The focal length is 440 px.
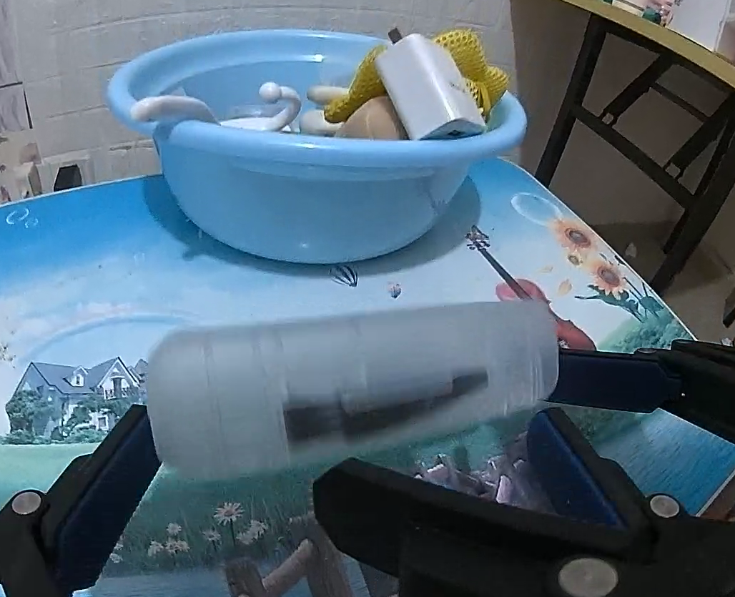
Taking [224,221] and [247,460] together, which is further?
[224,221]

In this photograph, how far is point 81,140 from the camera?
632mm

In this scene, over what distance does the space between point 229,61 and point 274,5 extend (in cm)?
40.8

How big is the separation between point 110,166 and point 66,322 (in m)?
0.646

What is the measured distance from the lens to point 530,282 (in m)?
0.272

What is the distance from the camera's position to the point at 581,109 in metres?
0.759

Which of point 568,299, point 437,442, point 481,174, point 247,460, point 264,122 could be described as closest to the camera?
point 247,460

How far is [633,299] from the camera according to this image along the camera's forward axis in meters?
0.277

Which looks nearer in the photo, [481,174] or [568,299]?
[568,299]

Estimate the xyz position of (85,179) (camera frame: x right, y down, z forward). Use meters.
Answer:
(-0.535, -0.223, 0.688)

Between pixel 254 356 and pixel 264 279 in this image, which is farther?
pixel 264 279

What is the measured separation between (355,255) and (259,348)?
14.5 centimetres

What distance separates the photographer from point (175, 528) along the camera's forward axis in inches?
5.34

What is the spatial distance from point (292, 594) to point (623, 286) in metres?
0.291

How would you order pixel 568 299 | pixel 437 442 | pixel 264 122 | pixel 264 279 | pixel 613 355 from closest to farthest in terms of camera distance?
pixel 613 355 → pixel 437 442 → pixel 264 122 → pixel 264 279 → pixel 568 299

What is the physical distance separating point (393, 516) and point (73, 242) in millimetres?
272

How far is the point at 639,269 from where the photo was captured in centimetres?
129.3

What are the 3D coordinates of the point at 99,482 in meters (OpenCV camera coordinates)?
(-0.054, 0.038, 0.072)

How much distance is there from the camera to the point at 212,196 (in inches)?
8.00

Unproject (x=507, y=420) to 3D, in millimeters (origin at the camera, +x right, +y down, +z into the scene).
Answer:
(66, 57, 193)

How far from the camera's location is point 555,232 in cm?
32.3

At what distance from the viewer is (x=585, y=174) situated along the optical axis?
112.5 centimetres

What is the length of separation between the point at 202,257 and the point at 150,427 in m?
0.165
